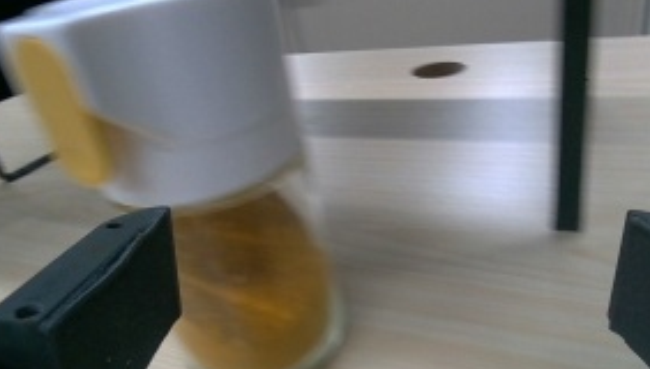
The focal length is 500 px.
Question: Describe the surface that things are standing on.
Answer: A light wood-grain tabletop.

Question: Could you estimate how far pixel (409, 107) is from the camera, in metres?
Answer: about 0.272m

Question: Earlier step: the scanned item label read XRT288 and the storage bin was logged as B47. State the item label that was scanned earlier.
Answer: The scanned item label was XRT288.

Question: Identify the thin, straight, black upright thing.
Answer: It is a black post or leg, possibly part of a stand or shelf.

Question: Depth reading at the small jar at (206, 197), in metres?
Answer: about 0.084m

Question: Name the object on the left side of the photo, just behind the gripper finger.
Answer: It is a clear container with a light-coloured lid and amber contents.

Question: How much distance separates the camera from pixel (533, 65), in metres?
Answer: about 0.304m

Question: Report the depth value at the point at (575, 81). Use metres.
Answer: about 0.121m

